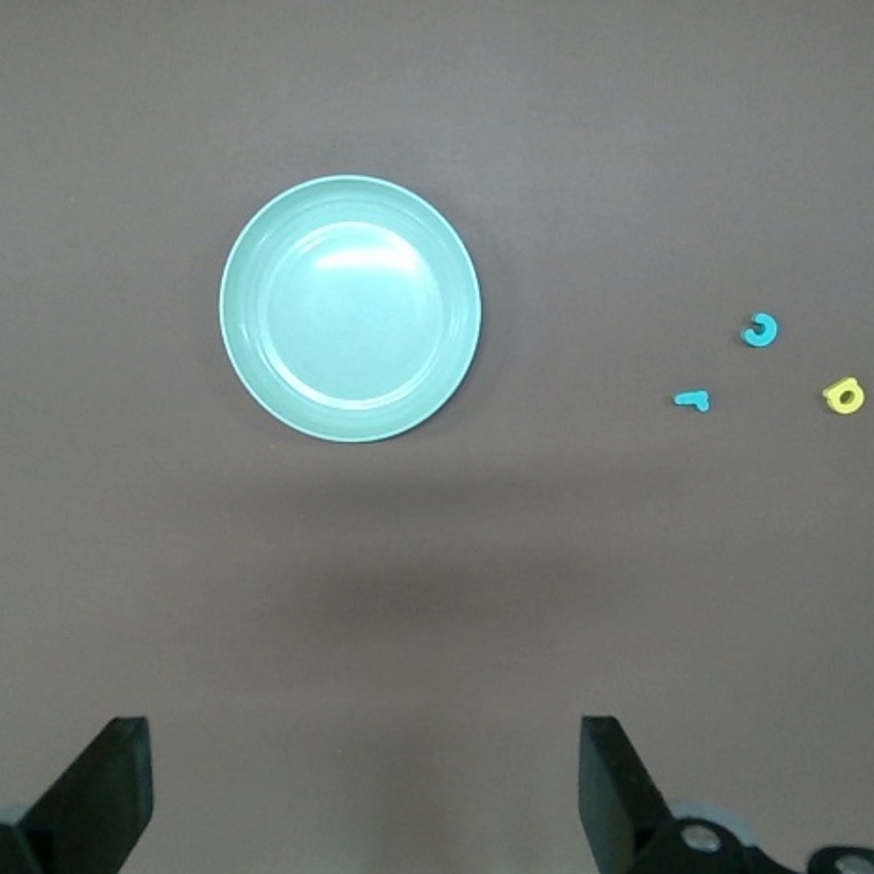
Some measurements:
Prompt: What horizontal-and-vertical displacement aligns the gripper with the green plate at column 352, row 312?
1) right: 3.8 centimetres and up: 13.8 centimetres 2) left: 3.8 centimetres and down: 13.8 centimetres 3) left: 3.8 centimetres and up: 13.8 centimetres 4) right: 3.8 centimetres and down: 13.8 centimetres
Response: 3) left: 3.8 centimetres and up: 13.8 centimetres

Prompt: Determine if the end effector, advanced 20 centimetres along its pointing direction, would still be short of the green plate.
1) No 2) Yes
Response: 2) Yes

